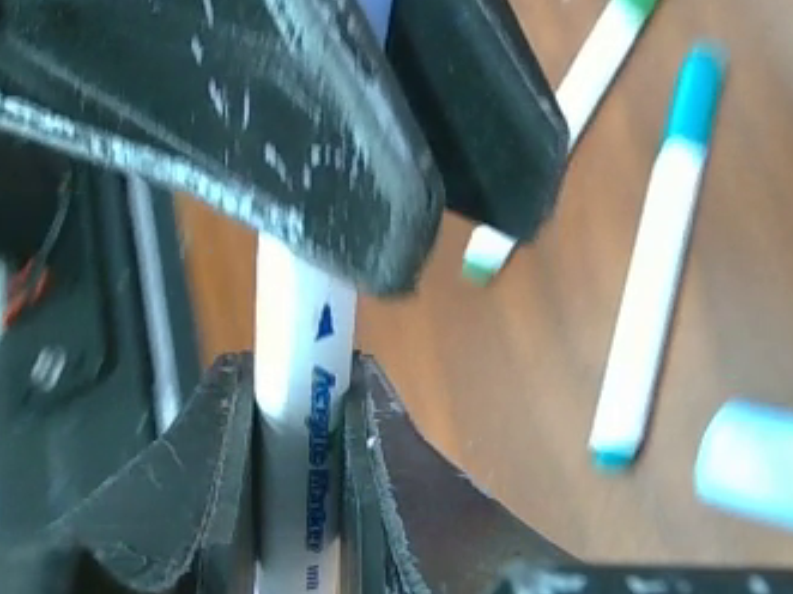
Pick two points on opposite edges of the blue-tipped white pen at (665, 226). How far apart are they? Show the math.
True size ≈ 12.4 cm
Endpoints: (609, 467), (708, 44)
Apparent size = √((708 − 609)² + (467 − 44)²) = 434 px
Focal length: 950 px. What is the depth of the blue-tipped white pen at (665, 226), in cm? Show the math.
Depth = focal length × true size ÷ apparent size = 950 × 12.4 ÷ 434 = 27.1 cm
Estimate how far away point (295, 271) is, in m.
0.108
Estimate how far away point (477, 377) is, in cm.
30.4
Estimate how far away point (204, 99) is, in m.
0.097
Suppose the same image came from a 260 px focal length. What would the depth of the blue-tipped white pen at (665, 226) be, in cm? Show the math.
Depth = focal length × true size ÷ apparent size = 260 × 12.4 ÷ 434 = 7.4 cm
